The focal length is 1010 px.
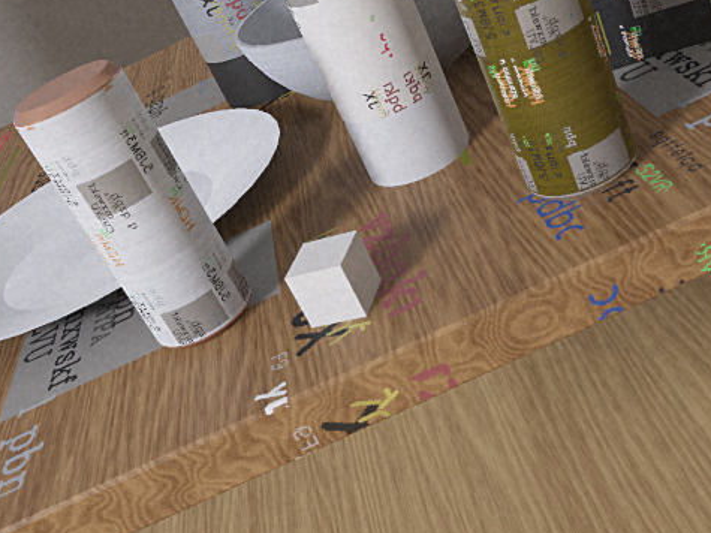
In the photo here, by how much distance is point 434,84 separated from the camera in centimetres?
53.0

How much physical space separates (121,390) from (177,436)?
0.225ft

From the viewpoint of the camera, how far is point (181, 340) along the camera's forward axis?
48.7 cm

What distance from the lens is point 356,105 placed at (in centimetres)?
52.8

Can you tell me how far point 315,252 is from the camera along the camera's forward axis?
1.497 feet

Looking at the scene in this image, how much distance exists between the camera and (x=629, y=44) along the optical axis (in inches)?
21.47

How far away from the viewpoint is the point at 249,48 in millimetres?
641

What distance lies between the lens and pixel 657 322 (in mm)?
1358

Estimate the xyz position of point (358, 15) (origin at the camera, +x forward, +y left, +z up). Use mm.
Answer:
(500, -2, 123)

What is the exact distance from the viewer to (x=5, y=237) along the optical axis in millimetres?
726

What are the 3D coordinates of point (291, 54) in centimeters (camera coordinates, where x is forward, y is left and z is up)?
(61.7, 3.9, 12.8)

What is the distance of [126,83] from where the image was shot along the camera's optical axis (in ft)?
1.48

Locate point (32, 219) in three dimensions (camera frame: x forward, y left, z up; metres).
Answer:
(0.738, 0.234, 0.034)
